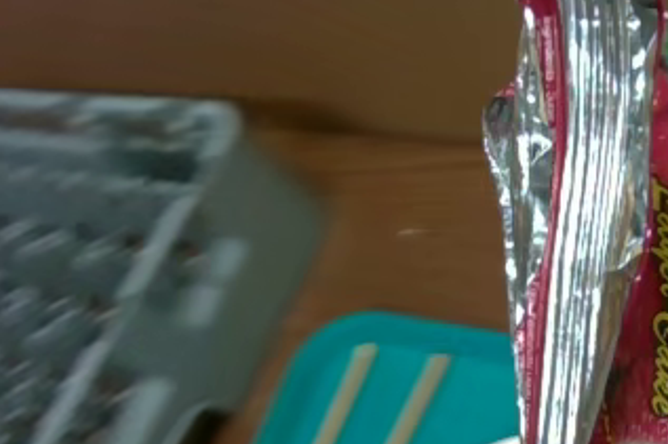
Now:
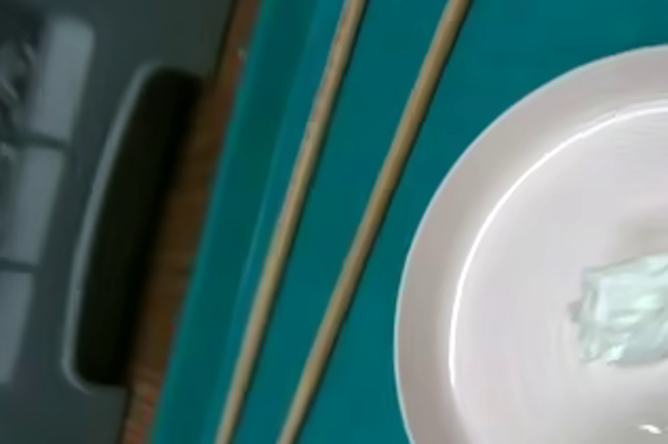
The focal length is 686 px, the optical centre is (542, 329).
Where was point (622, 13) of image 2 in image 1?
hidden
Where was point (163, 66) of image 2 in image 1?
[209, 406]
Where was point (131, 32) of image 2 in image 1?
[191, 386]
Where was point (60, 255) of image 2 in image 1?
out of view
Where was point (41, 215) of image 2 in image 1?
out of view
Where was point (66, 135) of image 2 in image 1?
out of view
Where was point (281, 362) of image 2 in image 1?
out of view
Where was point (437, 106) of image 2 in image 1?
out of view
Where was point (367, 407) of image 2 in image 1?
out of view
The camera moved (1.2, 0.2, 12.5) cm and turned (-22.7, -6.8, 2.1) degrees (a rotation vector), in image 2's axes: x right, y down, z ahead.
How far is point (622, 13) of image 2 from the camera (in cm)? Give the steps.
Match in image 1: hidden, so can't triangulate
Depth by eye: about 24.4 cm
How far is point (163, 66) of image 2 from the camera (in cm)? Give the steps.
Match in image 1: (209, 406)
Lens distortion: small
With the camera's turn undone = (209, 406) rotated by (22.7, 6.8, -2.1) degrees = (295, 142)
Disparity in x = 295 - 163 = 132 px
Pixels from centre = 295 - 542 = -247 px
Depth = (focal length * move right - pixels from centre * move ahead) / disparity = (686 * 1.2 - (-247) * 12.5) / 132 = (823.2 - (-3087.5)) / 132 = 3910.7 / 132 = 29.6 cm
